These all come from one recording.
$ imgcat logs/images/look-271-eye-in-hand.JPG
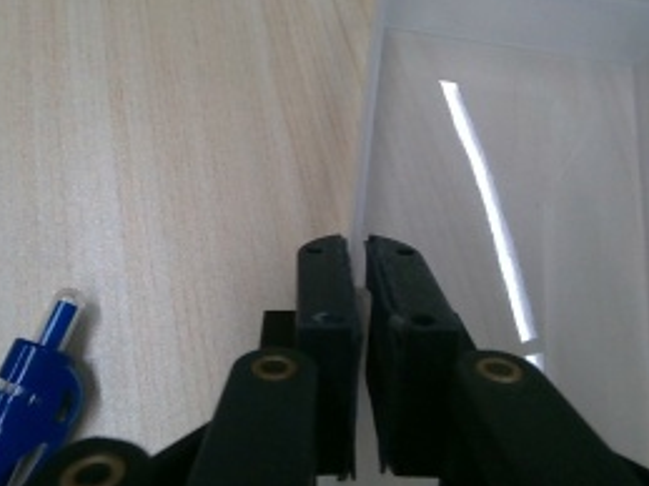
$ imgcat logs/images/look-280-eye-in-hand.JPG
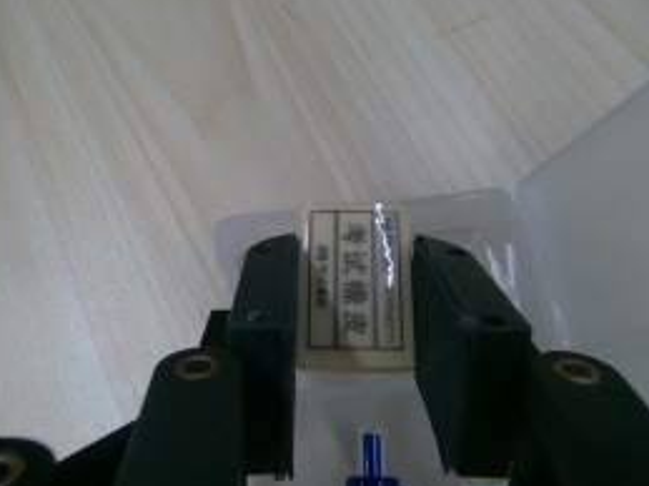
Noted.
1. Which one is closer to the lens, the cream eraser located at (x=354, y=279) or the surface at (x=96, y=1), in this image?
the cream eraser located at (x=354, y=279)
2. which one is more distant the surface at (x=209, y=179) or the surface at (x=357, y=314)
the surface at (x=209, y=179)
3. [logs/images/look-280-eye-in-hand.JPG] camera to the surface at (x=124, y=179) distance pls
15.4 centimetres
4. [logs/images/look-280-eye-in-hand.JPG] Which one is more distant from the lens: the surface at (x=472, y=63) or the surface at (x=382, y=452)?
the surface at (x=472, y=63)
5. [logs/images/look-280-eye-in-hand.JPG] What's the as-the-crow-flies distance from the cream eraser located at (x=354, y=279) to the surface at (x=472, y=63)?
11.0 centimetres
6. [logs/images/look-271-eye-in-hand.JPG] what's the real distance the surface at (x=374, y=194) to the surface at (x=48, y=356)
7.4 centimetres
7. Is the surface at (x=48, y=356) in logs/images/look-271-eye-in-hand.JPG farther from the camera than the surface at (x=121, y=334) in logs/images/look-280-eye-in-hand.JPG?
no
